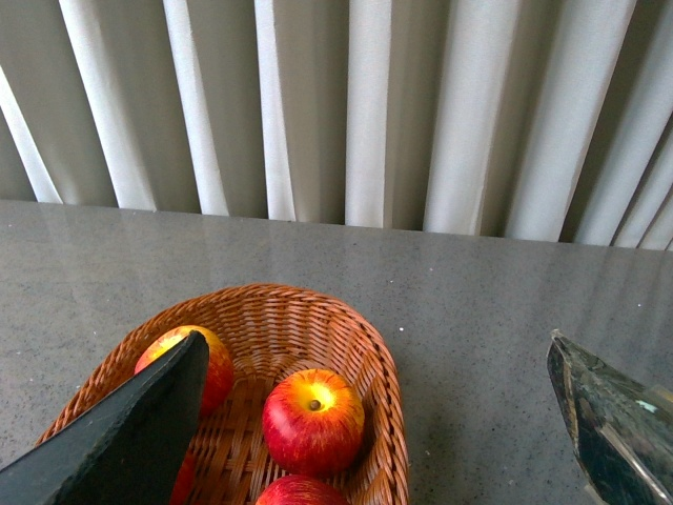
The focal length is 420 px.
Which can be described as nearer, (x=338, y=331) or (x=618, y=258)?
(x=338, y=331)

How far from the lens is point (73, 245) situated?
24.94 inches

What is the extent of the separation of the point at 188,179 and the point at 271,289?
409 millimetres

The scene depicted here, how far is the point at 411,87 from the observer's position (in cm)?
59.1

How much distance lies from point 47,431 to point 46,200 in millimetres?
623

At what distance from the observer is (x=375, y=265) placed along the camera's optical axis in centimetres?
58.9

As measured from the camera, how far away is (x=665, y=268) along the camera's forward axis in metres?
0.594

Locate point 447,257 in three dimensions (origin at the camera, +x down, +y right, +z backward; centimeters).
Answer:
(-0.1, 16.3, -61.2)

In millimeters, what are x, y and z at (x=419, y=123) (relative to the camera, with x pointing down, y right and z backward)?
(-201, 124, -624)

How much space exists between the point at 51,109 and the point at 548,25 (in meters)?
0.737

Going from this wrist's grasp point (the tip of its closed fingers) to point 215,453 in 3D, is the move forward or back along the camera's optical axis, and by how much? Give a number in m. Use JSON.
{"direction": "forward", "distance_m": 0.220}

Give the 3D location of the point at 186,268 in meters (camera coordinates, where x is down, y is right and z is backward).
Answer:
(0.015, -0.207, -0.580)

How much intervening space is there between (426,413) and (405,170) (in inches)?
15.59

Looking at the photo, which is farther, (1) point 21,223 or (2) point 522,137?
(1) point 21,223

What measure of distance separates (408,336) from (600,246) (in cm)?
39.1

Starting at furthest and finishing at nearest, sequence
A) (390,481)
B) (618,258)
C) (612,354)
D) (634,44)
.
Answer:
(618,258) → (634,44) → (612,354) → (390,481)

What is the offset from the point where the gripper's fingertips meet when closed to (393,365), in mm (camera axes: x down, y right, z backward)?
(62, 36, -223)

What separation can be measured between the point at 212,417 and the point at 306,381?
0.349ft

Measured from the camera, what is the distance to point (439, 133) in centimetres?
61.8

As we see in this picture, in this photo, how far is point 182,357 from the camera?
87mm

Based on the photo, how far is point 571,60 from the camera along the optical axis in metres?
0.527

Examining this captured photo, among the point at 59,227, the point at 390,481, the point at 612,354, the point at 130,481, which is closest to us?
the point at 130,481

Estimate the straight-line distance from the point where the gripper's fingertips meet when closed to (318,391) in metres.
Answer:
0.207

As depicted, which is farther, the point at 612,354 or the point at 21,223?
the point at 21,223

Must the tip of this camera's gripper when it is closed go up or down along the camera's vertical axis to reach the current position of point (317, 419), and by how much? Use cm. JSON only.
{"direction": "down", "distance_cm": 8.4}

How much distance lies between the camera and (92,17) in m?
0.549

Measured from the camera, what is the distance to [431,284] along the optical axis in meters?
0.552
